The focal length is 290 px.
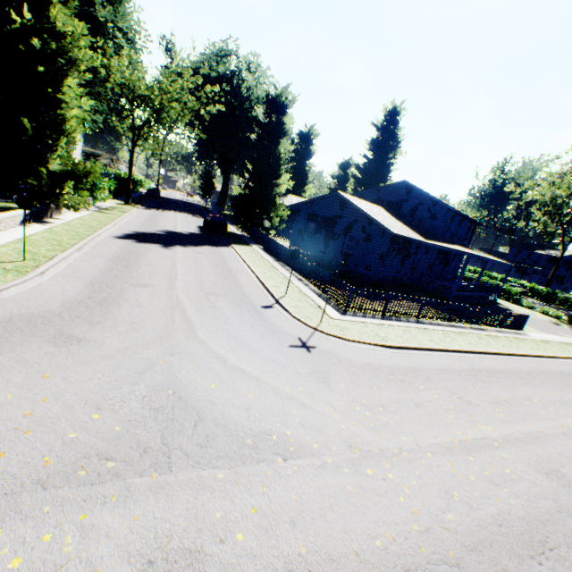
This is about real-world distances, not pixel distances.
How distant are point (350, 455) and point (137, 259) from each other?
13.0m

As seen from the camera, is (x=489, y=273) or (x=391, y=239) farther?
(x=489, y=273)

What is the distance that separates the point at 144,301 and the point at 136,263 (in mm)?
4751

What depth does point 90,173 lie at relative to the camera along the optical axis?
17.7 metres

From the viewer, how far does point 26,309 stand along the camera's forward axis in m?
7.43

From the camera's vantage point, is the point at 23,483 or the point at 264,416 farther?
the point at 264,416

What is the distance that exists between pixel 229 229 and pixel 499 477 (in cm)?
3357

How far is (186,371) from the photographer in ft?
21.8

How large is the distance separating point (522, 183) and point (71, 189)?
101m

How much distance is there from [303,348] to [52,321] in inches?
271

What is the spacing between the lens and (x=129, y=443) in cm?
454

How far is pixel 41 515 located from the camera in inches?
133

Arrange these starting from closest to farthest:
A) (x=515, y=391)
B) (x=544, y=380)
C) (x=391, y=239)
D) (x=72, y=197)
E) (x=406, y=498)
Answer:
(x=406, y=498) < (x=515, y=391) < (x=544, y=380) < (x=72, y=197) < (x=391, y=239)

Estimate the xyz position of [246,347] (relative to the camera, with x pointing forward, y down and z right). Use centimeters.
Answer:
(839, 180, -117)

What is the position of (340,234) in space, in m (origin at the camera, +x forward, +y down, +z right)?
(25.47, -4.58, 4.82)

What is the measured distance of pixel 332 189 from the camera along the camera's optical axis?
200ft

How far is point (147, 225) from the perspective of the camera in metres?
24.2

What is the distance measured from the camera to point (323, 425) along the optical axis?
19.8ft

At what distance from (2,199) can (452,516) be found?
28513 millimetres

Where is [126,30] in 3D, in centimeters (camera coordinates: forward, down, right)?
(3538, -3156, -1973)

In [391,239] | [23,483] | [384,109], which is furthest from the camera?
[384,109]

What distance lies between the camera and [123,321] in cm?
809

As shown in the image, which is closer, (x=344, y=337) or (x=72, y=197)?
(x=344, y=337)
